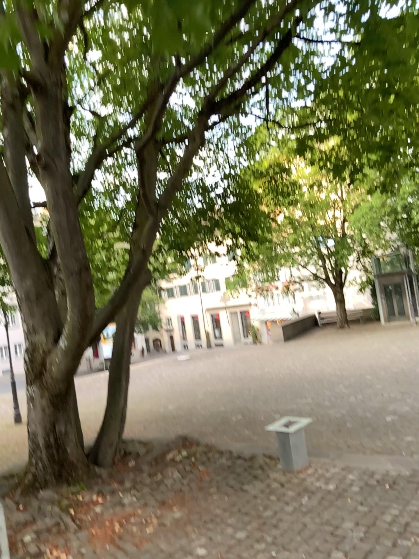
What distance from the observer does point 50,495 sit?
418 centimetres

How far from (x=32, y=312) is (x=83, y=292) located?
0.76 metres

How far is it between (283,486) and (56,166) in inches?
124

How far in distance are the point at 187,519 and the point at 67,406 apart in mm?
1653

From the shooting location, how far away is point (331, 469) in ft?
13.4

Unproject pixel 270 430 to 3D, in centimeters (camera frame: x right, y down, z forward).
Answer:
(56, 141, 432)

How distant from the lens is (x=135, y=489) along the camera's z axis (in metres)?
4.20

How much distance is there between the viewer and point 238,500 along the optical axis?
12.2 feet

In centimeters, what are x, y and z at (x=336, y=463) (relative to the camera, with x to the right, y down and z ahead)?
(114, 167, 420)

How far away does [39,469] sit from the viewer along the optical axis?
4.45 m

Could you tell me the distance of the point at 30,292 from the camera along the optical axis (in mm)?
4262

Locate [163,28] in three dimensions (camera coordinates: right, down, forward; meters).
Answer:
(-0.13, -0.68, 1.27)

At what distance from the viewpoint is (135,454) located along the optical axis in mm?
4918

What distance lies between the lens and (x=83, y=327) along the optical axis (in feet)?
13.1

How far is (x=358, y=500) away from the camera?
344cm
